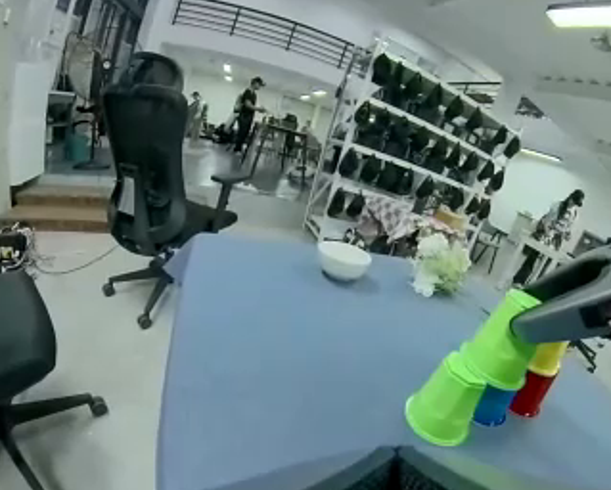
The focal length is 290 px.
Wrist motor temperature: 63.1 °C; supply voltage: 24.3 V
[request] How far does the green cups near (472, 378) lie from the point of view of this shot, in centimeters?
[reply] I'd say 20.8 cm.
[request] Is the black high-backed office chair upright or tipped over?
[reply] The chair is upright.
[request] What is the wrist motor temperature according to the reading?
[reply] The wrist motor temperature is 63.1 °C.
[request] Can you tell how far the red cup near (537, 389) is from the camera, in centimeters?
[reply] The red cup near (537, 389) sits about 23.8 cm away.
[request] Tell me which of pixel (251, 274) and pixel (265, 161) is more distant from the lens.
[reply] It would be pixel (265, 161).
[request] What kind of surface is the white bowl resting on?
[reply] A table with a blue cover
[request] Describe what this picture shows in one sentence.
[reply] A robot gripper reaches toward a group of colourful plastic cups on a cloth-covered table, with a white bowl and pale flowers nearby and office chairs, shelves and people in the background.
